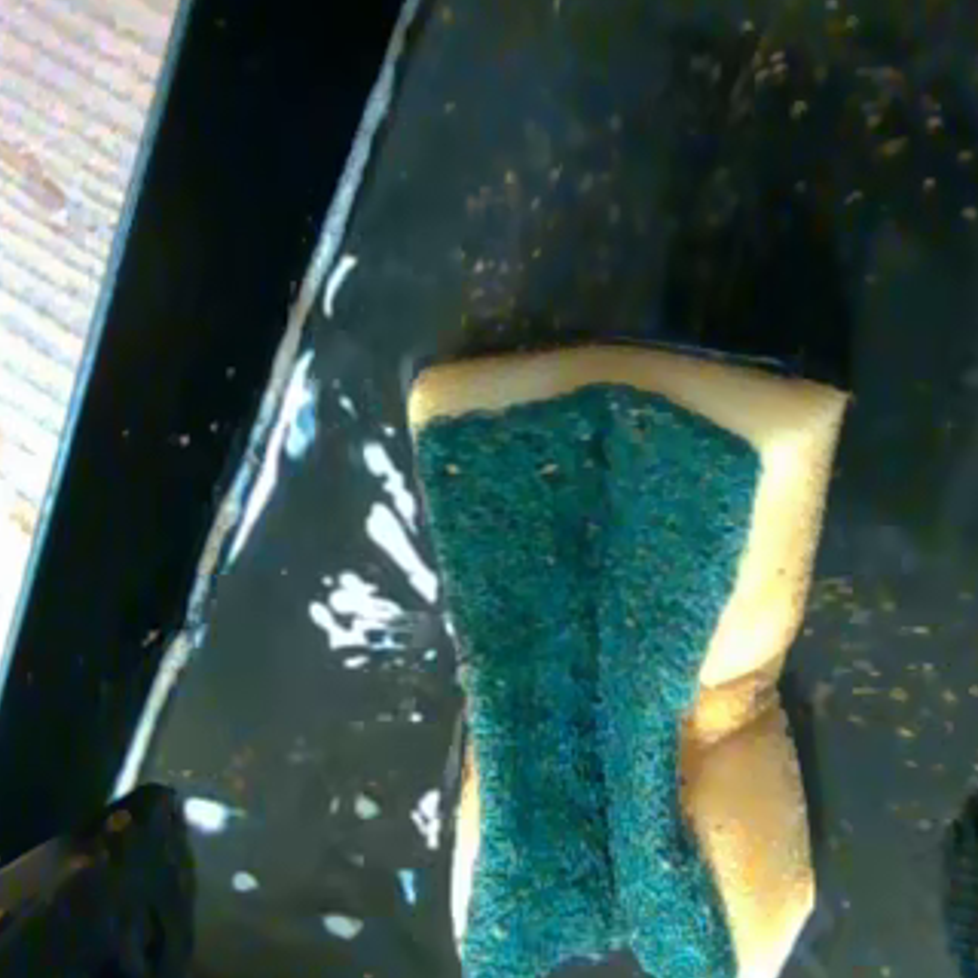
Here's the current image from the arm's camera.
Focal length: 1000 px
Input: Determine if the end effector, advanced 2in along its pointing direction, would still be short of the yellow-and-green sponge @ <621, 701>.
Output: No.
